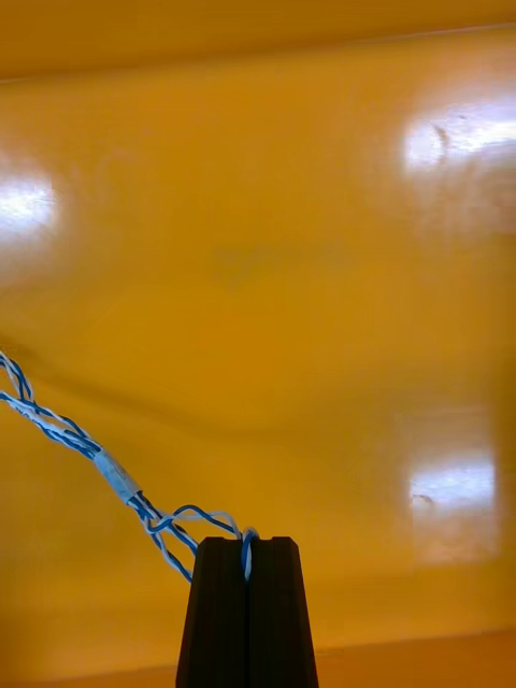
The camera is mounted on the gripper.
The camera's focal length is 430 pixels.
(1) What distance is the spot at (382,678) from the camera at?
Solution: 0.20 meters
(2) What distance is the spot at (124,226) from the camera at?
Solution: 0.15 meters
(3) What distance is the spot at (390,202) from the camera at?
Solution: 0.15 meters
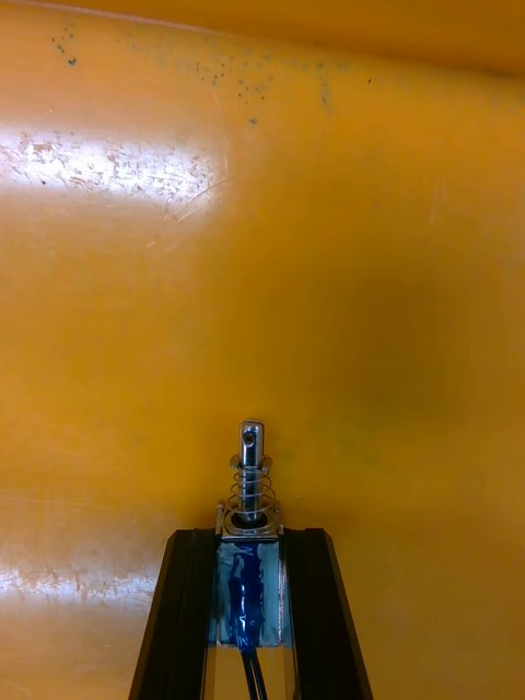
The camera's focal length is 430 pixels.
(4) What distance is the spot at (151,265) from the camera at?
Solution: 0.09 meters
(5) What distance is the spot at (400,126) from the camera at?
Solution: 0.09 meters
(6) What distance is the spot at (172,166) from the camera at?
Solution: 0.09 meters
